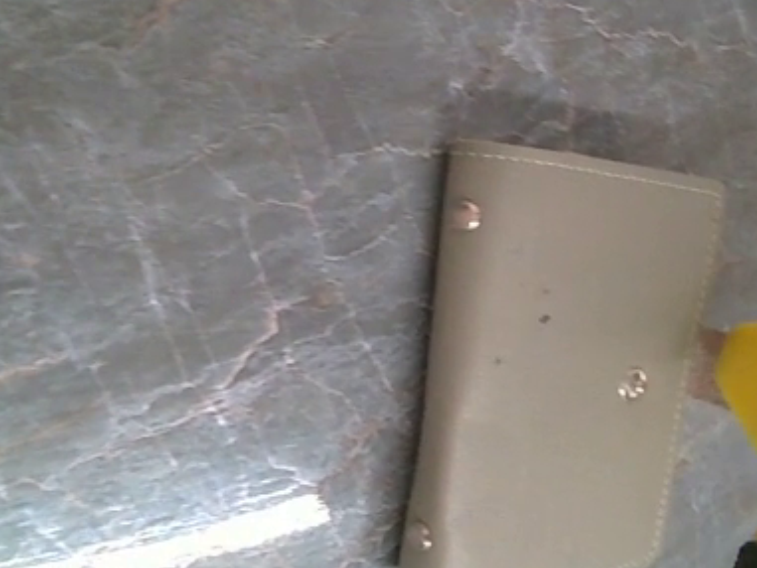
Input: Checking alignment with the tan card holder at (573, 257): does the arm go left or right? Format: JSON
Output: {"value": "right"}
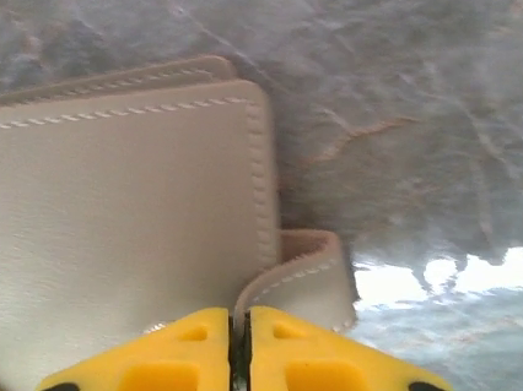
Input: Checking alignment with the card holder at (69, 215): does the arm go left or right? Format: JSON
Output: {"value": "left"}
